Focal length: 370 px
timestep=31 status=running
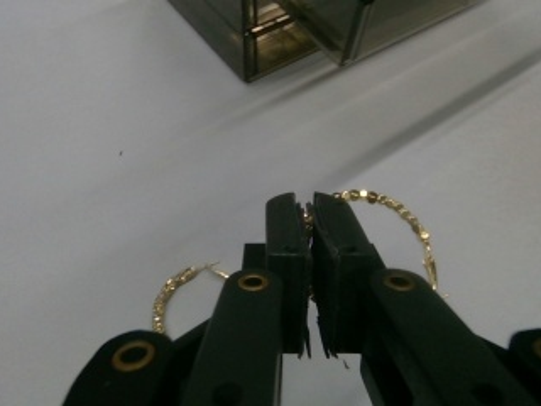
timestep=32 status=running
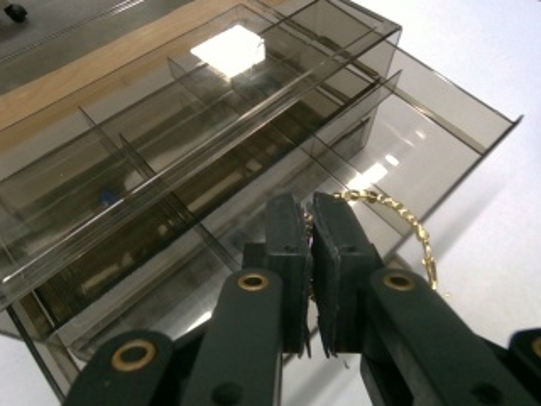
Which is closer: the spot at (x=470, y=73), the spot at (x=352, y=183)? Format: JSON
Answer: {"estimate": "spot at (x=352, y=183)"}
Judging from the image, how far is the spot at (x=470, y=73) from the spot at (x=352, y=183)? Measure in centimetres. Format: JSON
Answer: {"estimate_cm": 17.2}
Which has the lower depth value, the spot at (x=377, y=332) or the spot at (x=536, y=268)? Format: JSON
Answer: {"estimate": "spot at (x=377, y=332)"}
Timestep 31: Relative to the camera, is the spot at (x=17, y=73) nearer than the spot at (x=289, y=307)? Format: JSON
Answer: {"estimate": false}
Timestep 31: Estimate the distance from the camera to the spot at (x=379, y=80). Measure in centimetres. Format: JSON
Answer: {"estimate_cm": 24.7}
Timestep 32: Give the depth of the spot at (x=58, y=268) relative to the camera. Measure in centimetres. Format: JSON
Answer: {"estimate_cm": 13.0}
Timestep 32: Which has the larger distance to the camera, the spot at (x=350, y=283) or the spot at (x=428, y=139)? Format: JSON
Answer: {"estimate": "spot at (x=428, y=139)"}
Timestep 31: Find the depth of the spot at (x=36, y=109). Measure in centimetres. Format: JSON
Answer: {"estimate_cm": 22.6}
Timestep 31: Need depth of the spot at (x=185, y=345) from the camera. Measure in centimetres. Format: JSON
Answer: {"estimate_cm": 6.5}
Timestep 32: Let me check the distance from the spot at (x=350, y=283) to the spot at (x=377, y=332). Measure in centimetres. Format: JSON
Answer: {"estimate_cm": 1.2}
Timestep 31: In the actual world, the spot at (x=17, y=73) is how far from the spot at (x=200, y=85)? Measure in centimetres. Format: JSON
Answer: {"estimate_cm": 12.3}
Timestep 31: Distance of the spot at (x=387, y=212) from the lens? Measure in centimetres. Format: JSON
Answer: {"estimate_cm": 19.7}
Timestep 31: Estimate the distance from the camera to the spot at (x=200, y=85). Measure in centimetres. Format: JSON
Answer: {"estimate_cm": 23.9}
